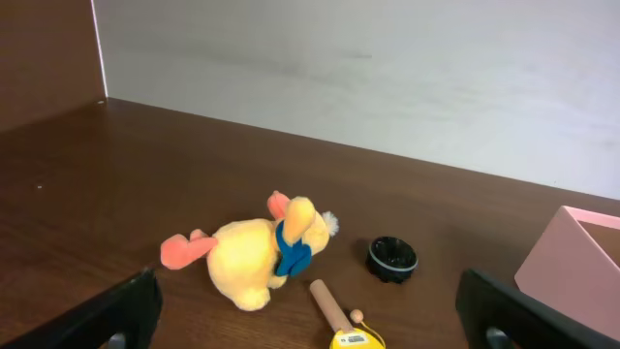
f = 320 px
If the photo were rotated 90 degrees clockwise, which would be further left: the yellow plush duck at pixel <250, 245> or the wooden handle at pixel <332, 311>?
the wooden handle
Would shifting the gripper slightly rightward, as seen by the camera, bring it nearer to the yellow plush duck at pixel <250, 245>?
no
